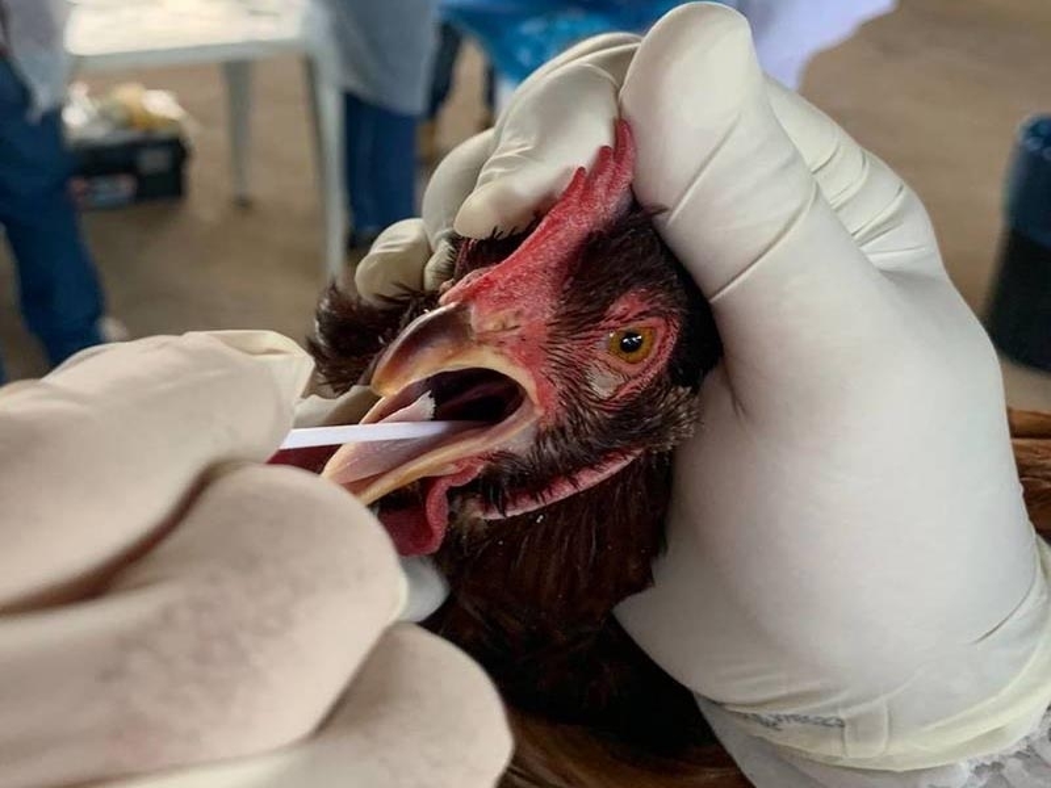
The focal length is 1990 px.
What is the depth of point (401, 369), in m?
0.403
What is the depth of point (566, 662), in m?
0.475
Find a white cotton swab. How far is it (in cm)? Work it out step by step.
Location: (368, 432)
Endpoints: (281, 444), (473, 424)
Apparent size = √((473 − 281)² + (444 − 424)²) = 193 px
Physical size ≈ 3.9 cm
Depth = focal length × physical size ÷ apparent size = 1990 × 3.9 ÷ 193 = 40.2 cm
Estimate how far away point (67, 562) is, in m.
0.313
